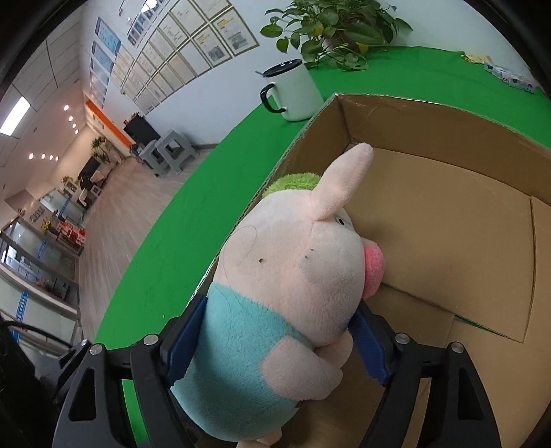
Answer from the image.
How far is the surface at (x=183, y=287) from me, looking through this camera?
272 millimeters.
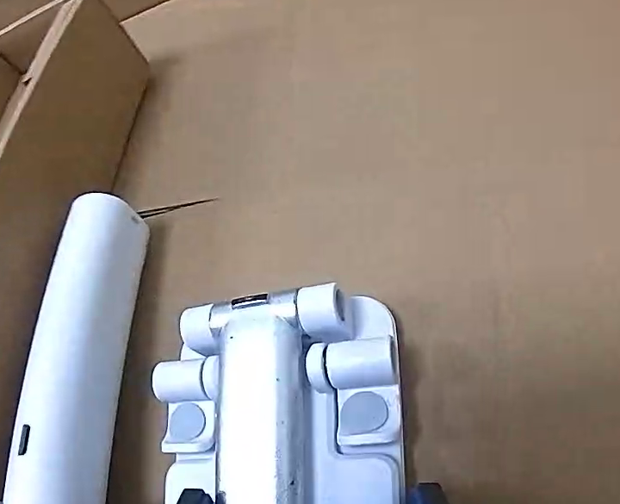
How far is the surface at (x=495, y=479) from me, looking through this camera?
120 millimeters.
